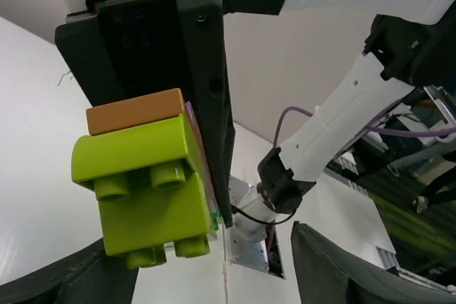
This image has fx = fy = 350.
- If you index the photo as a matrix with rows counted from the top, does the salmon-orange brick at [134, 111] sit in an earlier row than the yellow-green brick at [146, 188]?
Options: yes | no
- yes
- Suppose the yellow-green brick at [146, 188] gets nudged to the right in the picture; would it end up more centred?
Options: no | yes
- yes
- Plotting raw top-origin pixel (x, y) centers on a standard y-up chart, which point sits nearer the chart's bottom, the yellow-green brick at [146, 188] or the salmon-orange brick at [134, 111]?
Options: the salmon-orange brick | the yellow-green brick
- the salmon-orange brick
